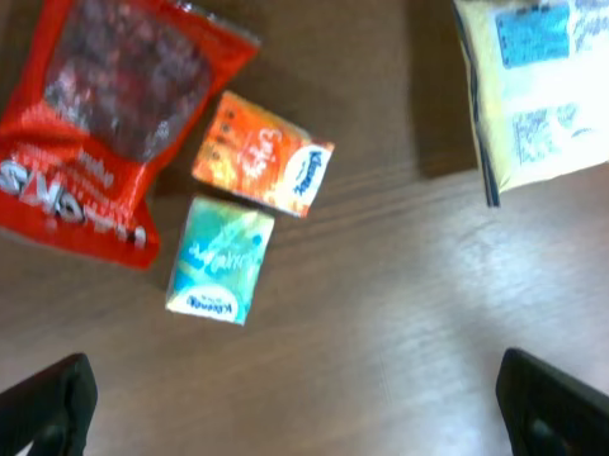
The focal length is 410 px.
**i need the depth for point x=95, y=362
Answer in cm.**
27.7

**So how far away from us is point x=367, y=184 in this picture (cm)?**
29.6

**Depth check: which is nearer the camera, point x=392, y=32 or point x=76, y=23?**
point x=76, y=23

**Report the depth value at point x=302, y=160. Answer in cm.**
24.4

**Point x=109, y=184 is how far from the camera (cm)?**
21.8

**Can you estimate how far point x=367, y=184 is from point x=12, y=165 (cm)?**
21.7

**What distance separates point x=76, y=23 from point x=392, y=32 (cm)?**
19.0

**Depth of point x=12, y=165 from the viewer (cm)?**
21.8

